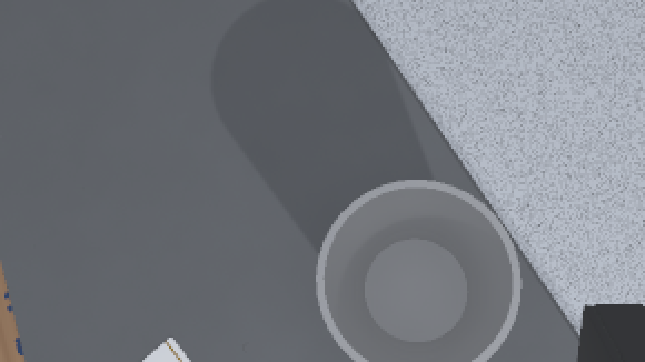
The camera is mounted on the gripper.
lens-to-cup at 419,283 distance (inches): 18.2
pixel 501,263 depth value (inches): 15.2
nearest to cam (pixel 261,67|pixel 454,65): pixel 261,67
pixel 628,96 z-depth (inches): 55.0
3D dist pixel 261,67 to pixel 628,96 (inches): 40.2
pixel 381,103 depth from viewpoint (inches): 18.9
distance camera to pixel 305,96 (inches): 19.1
